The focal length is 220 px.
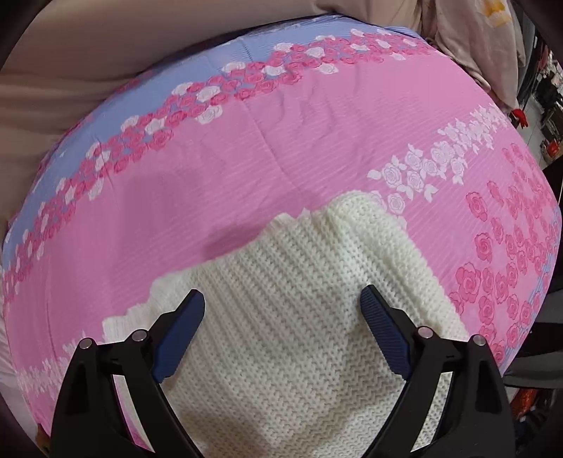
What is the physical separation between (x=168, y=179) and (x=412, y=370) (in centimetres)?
25.5

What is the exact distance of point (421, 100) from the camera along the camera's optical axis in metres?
0.232

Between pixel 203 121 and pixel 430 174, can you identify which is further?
pixel 203 121

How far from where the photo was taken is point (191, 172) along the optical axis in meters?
0.211

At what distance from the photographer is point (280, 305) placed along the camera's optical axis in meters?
0.113

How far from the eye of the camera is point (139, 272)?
17.8 cm

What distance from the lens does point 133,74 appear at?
33.3 centimetres

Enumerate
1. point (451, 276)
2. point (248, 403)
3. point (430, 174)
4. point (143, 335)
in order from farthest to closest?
point (430, 174), point (451, 276), point (248, 403), point (143, 335)

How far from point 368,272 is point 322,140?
6.04 inches

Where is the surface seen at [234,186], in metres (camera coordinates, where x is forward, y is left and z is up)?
(0.200, 0.043, 0.041)

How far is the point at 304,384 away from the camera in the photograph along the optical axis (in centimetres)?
9.1

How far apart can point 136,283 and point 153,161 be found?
0.146 m

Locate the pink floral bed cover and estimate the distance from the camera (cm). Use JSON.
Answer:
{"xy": [246, 159], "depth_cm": 21.0}

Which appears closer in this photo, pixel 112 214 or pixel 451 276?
pixel 451 276

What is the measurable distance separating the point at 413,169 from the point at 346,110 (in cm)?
10.7

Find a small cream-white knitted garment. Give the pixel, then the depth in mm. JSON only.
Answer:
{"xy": [299, 317], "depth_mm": 108}

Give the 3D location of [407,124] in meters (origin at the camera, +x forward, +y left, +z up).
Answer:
(0.215, -0.160, 0.132)

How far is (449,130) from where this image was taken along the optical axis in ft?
0.691

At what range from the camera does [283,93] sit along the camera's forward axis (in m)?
0.244
